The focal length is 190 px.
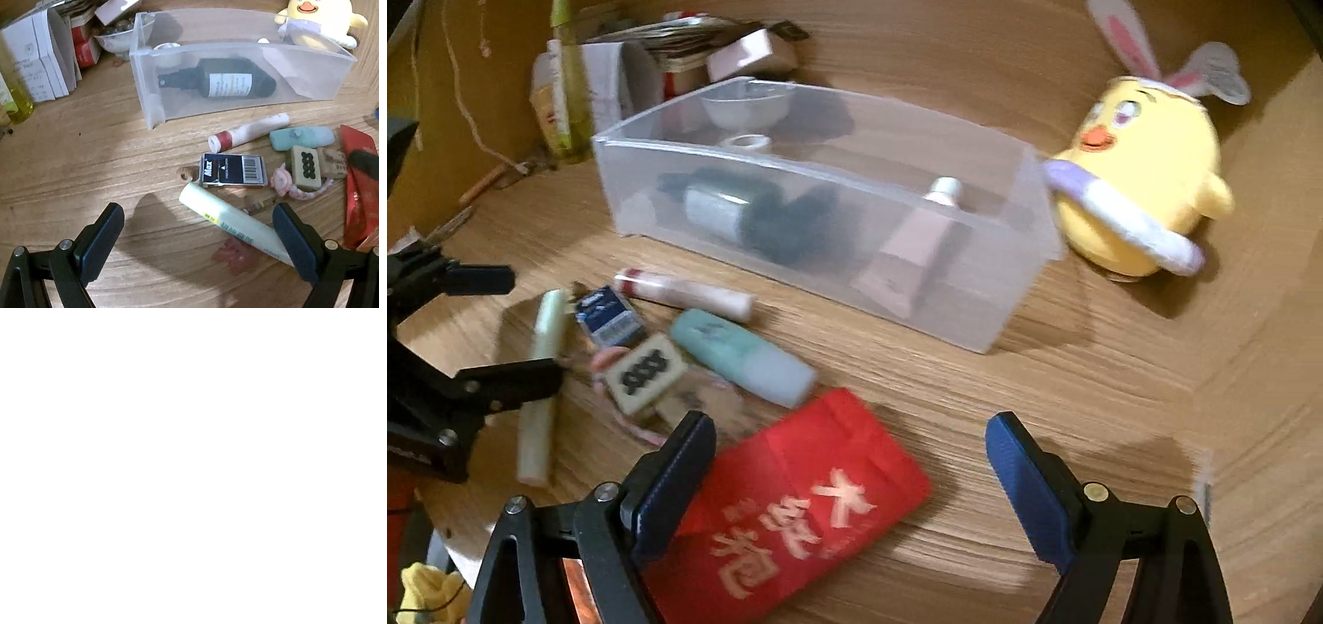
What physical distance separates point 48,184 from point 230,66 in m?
0.195

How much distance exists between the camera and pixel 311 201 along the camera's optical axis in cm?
12.6

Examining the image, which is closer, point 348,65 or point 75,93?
point 348,65

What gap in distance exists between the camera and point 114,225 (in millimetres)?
96

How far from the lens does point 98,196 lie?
13.7cm

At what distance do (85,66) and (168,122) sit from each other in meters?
0.193

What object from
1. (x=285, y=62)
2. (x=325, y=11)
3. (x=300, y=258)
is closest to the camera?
(x=300, y=258)

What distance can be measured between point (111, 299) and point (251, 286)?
0.300ft

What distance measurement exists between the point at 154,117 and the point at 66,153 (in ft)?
0.320

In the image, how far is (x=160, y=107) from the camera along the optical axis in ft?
0.536

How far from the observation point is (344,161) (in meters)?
0.130

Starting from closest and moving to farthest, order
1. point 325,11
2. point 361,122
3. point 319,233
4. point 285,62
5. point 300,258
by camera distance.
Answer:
point 300,258, point 319,233, point 285,62, point 361,122, point 325,11

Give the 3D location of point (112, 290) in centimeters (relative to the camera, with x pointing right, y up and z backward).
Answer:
(-5.2, -9.0, -9.4)

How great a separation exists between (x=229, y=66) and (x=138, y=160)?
108 mm

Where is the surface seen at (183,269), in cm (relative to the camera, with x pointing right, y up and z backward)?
(-0.4, -7.3, -10.5)

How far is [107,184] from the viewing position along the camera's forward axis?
14.3 cm

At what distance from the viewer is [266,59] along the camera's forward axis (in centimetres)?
14.0

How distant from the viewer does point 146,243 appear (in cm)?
11.6

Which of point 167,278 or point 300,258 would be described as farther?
point 167,278

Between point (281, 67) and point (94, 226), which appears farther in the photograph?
point (281, 67)

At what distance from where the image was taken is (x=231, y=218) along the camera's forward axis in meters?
0.111

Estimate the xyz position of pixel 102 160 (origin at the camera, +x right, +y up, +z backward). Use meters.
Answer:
(-0.078, -0.006, -0.157)

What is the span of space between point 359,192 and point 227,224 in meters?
0.118
